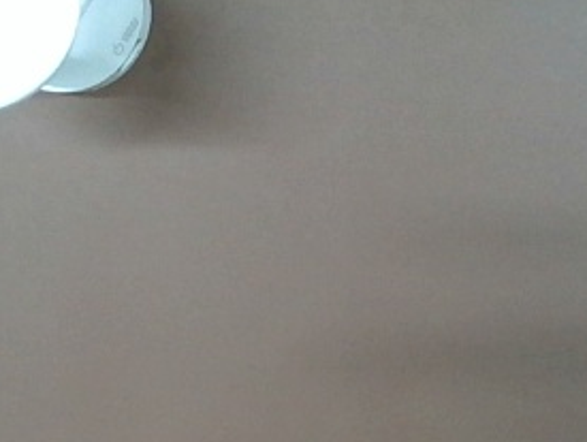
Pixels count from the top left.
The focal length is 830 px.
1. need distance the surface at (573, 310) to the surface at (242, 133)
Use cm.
The distance is about 29.1 centimetres.
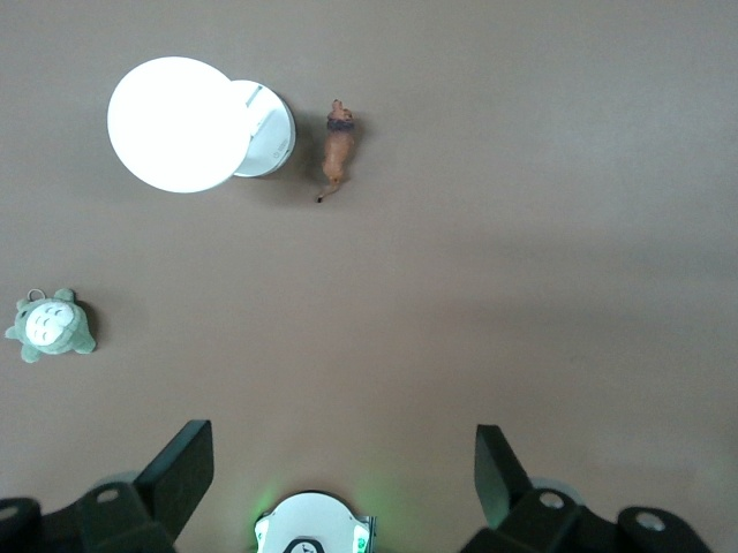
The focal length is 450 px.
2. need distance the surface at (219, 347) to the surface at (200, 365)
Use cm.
The distance is about 4.4 centimetres.
